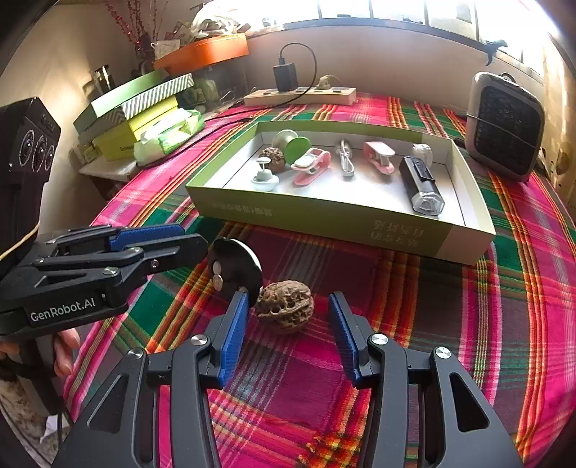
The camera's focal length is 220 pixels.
### With one ping from a sonar on the camera, would it pick up the echo off the green spool before the one off the black disc?
no

### If the two objects were slid sideways until they lined up along the camera's line of sight, which would block the other from view, the loose walnut or the green spool?
the loose walnut

